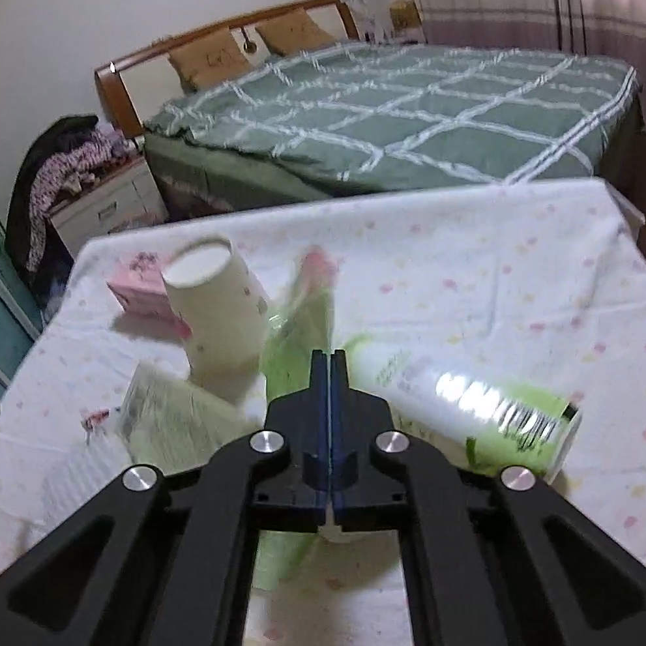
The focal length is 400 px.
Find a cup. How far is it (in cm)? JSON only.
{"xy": [218, 300], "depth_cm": 24.9}
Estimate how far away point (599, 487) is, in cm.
15.3
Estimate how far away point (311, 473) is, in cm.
7.8
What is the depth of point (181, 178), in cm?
165.4
